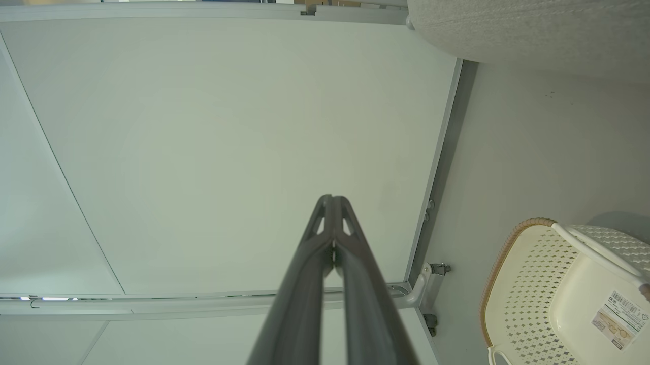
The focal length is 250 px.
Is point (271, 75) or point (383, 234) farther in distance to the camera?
point (383, 234)

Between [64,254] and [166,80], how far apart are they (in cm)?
76.8

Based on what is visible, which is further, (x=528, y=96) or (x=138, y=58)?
(x=138, y=58)

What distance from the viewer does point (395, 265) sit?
3.370ft

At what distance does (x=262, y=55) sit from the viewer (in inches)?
25.24

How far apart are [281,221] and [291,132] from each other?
32.6cm

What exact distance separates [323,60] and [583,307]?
29.57 inches

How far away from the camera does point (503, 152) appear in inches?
24.19

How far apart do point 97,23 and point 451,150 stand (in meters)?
1.058

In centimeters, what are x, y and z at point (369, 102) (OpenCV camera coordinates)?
(12.8, -22.8, 71.3)

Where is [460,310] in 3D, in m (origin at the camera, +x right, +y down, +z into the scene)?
(0.442, 0.421, 0.805)

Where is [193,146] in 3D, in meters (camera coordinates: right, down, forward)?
(-0.394, -0.106, 0.738)

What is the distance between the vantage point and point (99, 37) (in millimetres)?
589

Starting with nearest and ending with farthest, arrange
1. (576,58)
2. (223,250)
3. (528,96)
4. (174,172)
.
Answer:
1. (576,58)
2. (528,96)
3. (174,172)
4. (223,250)

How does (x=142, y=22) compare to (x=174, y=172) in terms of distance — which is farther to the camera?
(x=174, y=172)

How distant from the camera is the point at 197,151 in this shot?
29.32 inches

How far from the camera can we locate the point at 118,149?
721mm

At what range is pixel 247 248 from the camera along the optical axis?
36.70 inches

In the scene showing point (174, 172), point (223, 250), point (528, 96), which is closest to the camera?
point (528, 96)

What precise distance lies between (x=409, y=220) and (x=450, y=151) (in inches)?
11.14

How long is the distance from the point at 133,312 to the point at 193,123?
0.770 metres

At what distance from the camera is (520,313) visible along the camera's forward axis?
471mm

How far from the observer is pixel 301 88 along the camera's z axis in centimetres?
68.6
